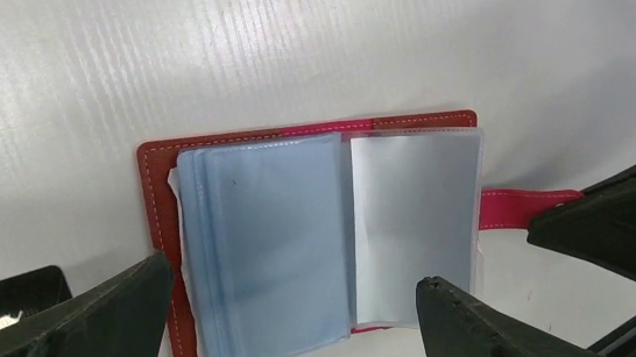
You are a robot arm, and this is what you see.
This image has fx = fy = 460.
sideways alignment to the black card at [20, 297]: left by 0.10 meters
